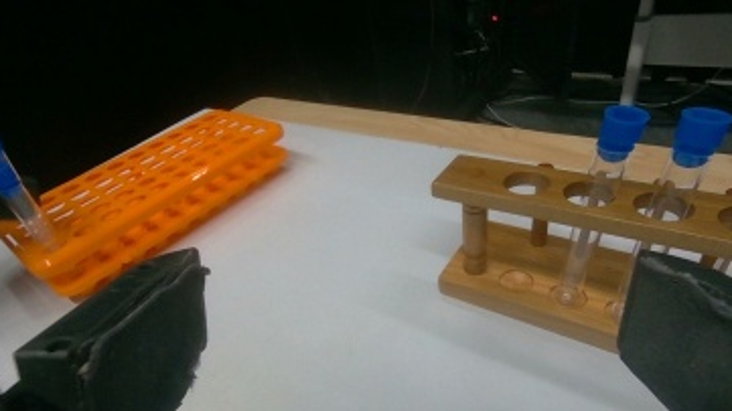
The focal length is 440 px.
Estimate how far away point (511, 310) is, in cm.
26.1
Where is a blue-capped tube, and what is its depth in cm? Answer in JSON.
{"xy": [625, 118], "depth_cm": 17.8}
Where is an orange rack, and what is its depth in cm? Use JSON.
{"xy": [120, 211], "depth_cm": 35.3}
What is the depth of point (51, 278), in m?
0.33
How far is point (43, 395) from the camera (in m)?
0.06
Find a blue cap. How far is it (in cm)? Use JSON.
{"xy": [706, 122], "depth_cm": 16.3}
